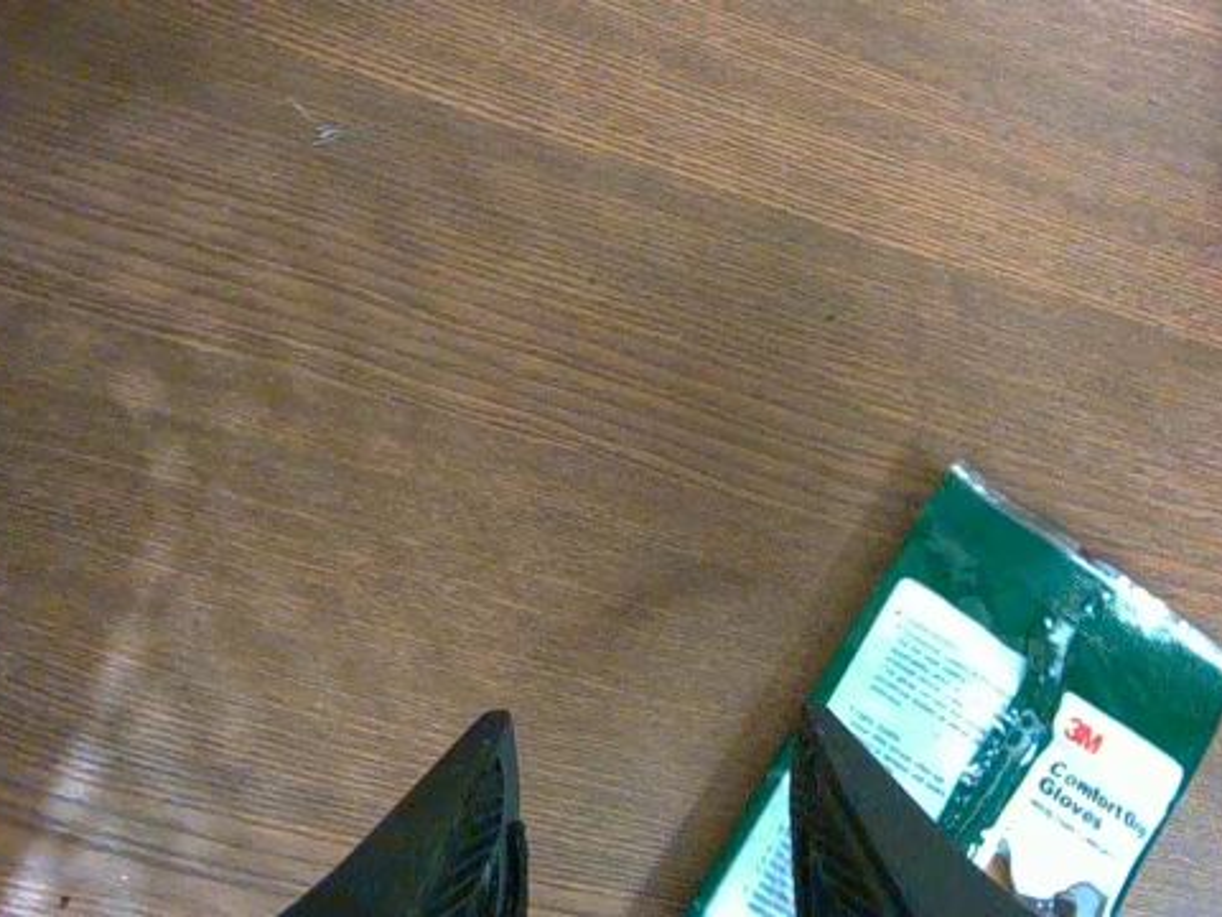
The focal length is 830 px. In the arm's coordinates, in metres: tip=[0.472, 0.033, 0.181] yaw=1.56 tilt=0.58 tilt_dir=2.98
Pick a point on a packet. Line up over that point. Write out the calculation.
Packet: pixel (1024, 683)
Going straight down, the gripper lands at: (604, 623)
Gap right in the image ≈ 0.145 m
Gap up in the image ≈ -0.020 m
Image right, in the arm's axes = (cos(yaw), sin(yaw)) = (cos(1.56), sin(1.56)) = (0.011, 1.000)
Image up, in the arm's axes = (-sin(yaw), cos(yaw)) = (-1.000, 0.011)
Move = gap right × image right + gap up × image up = 0.145 × (0.011, 1.000) + (-0.020) × (-1.000, 0.011) = (0.022, 0.145) m
Goal = tip + move = (0.472, 0.033) + (0.022, 0.145) = (0.494, 0.178) m
Length of the move = √(0.022² + 0.145²) = 0.147 m
Already lined up (within 0.02 m)? 0.147 ≥ 0.02, so no
